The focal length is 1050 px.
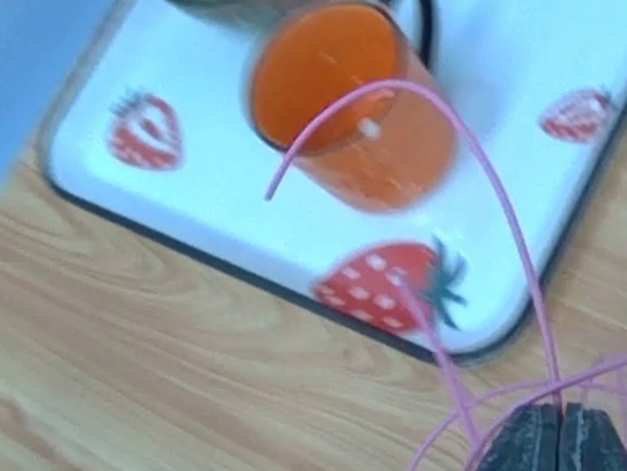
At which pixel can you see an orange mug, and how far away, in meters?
(352, 131), 0.557 meters

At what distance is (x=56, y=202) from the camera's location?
0.722 metres

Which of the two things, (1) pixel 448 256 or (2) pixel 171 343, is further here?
(2) pixel 171 343

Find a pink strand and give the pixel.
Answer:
(507, 204)

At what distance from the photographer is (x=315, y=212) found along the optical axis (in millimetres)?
624

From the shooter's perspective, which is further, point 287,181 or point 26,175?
point 26,175

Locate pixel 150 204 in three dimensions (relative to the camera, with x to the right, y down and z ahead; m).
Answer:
(-0.094, -0.018, 0.680)

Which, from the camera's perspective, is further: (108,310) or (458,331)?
(108,310)

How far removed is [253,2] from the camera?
631mm

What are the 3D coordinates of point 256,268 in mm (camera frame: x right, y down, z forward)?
(-30, 19, 627)

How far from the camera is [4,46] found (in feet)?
2.543

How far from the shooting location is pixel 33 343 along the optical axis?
27.00 inches

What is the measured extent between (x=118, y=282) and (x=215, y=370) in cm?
9.5

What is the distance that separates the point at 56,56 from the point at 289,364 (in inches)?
12.36

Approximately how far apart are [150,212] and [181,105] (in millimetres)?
73

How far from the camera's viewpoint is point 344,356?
584 millimetres

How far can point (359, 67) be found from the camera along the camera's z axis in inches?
22.05

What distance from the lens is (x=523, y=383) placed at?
1.726 feet

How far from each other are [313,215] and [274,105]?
0.084 m
